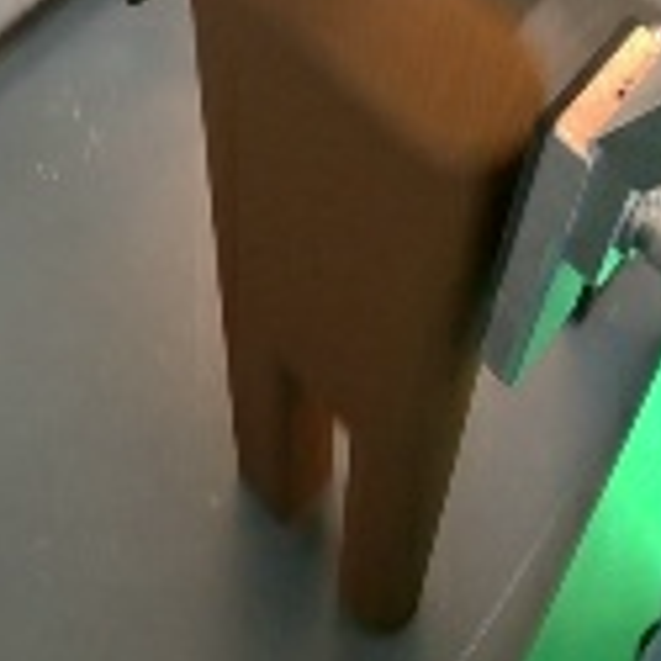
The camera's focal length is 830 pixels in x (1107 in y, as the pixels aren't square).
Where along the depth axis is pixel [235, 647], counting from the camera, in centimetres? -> 24 cm
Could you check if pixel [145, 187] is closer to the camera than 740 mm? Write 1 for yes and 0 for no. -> 1
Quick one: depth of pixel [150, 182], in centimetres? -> 31 cm
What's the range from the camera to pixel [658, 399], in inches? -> 9 in
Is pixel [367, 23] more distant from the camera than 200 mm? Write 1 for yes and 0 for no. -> 0
